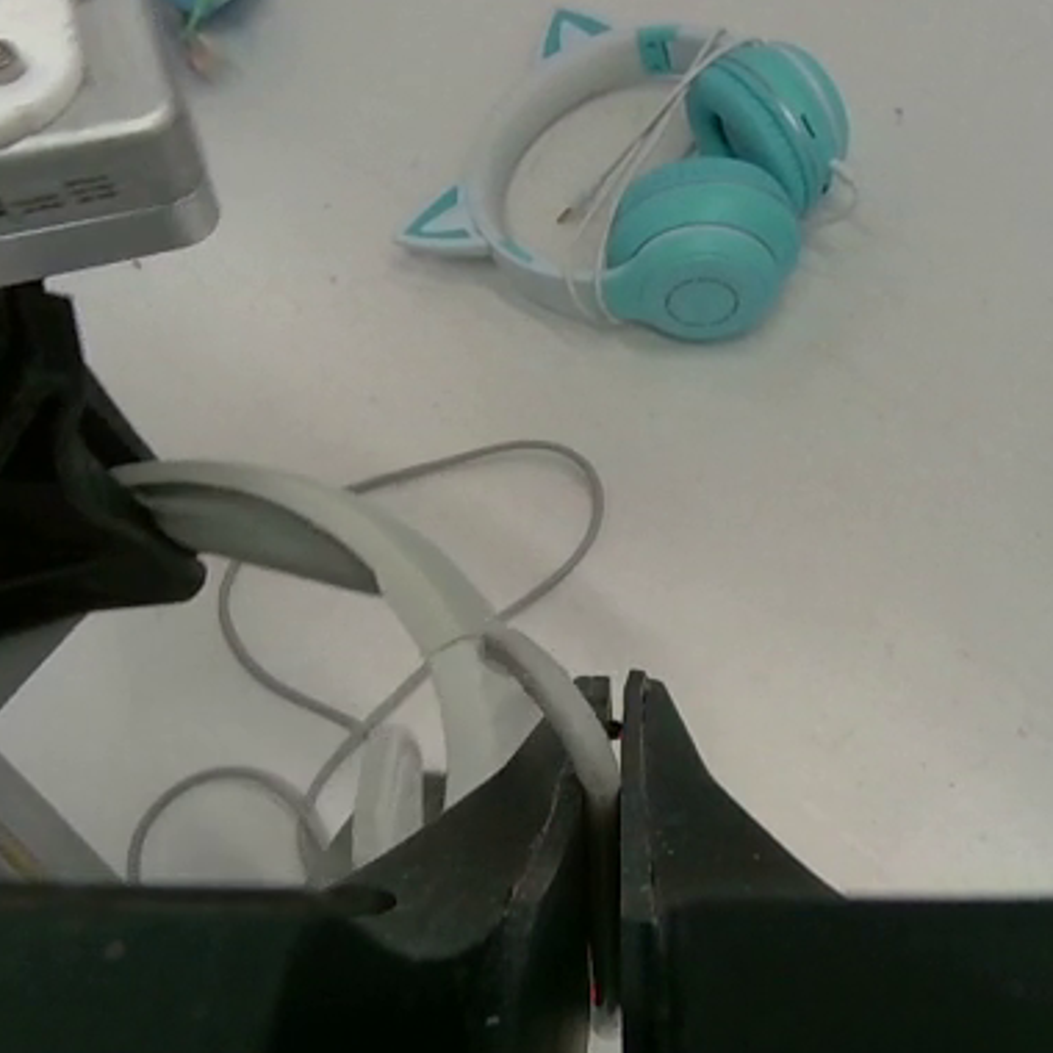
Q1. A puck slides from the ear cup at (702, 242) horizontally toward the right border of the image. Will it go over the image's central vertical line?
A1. no

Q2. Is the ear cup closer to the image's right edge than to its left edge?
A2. yes

